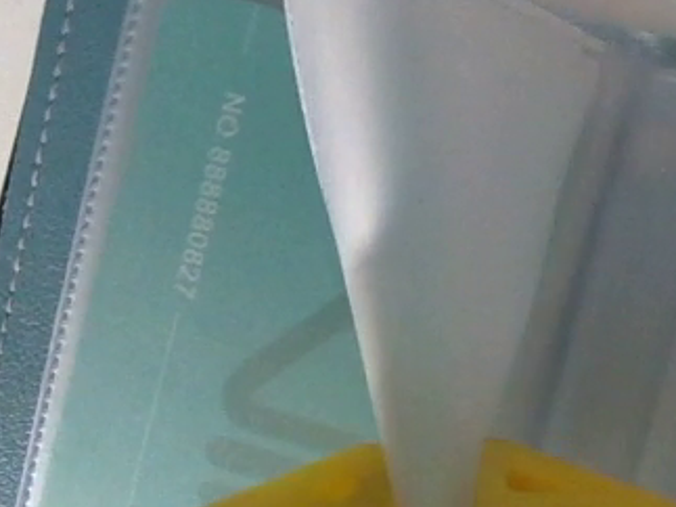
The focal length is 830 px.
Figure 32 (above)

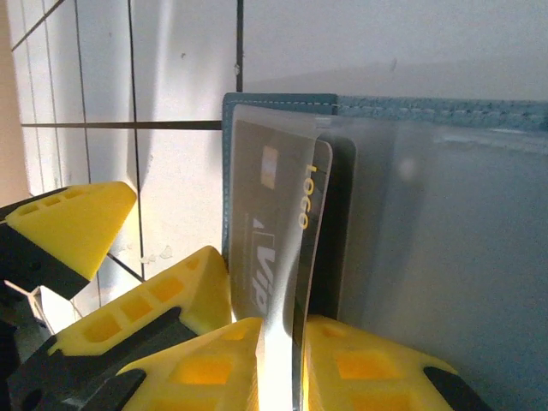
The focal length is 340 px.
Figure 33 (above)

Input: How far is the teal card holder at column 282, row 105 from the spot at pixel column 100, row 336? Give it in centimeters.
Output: Around 9.3 centimeters.
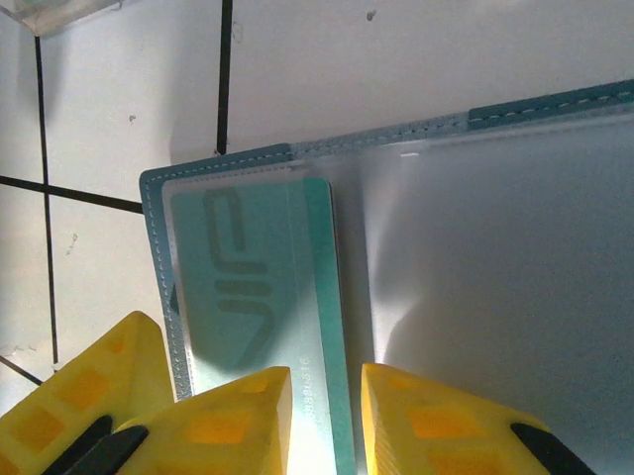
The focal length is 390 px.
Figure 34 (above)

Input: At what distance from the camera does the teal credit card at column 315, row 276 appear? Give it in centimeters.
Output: Around 9.5 centimeters.
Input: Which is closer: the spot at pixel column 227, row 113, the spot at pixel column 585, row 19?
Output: The spot at pixel column 585, row 19.
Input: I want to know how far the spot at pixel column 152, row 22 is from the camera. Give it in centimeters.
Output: Around 12.5 centimeters.
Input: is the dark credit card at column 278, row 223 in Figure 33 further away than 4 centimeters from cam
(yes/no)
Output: Yes.
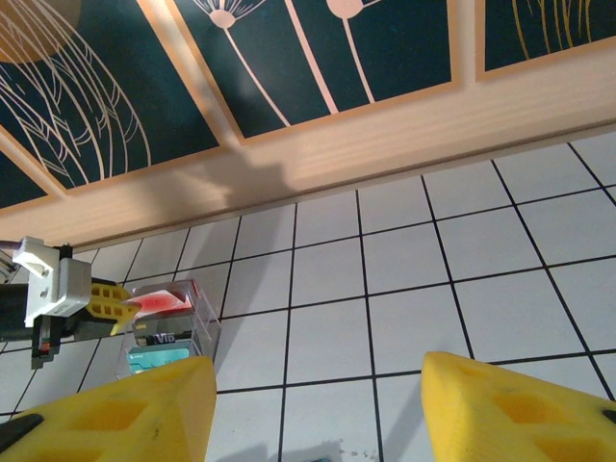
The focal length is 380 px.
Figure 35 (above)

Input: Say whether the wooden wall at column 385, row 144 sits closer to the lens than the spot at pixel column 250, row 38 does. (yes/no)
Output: No.
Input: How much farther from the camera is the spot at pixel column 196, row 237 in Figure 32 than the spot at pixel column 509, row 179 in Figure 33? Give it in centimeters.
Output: 4.4 centimeters.
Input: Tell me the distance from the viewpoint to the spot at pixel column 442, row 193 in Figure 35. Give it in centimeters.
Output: Around 53.2 centimeters.
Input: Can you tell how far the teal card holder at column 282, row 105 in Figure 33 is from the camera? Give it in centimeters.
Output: Around 10.9 centimeters.
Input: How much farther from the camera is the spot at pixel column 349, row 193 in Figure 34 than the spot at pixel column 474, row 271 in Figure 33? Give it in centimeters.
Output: 2.6 centimeters.
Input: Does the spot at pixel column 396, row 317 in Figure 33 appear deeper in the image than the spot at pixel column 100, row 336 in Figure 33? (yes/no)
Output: No.
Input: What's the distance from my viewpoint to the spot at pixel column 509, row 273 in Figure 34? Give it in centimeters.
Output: Around 8.0 centimeters.
